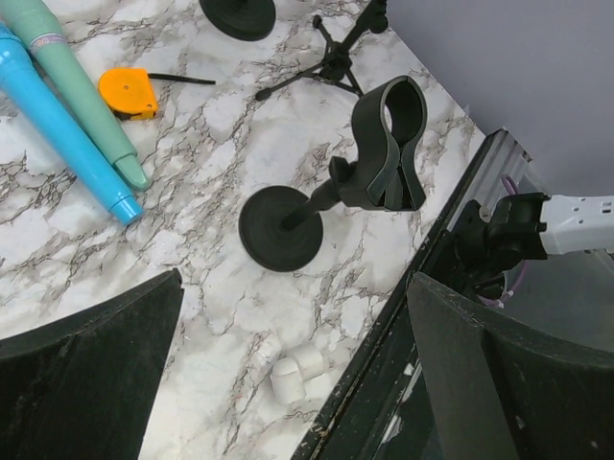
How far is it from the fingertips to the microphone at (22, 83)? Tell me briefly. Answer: About 373 mm from the microphone at (22, 83).
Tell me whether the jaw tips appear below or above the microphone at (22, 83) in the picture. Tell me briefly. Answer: In the picture, the jaw tips are below the microphone at (22, 83).
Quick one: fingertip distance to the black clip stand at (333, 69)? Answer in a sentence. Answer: That's about 443 mm.
